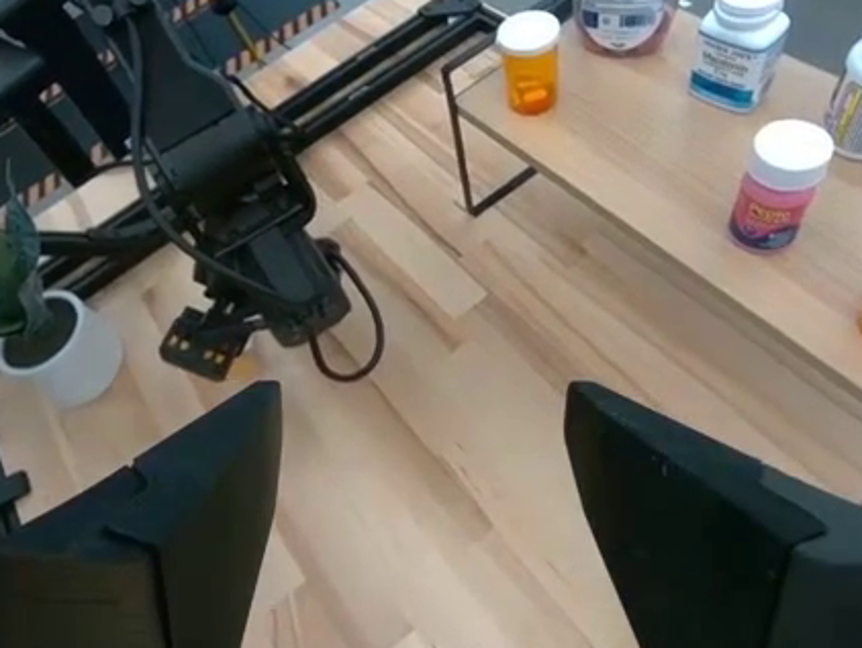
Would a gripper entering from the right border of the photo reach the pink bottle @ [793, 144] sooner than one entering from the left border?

Yes

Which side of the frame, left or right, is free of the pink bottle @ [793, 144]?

Left

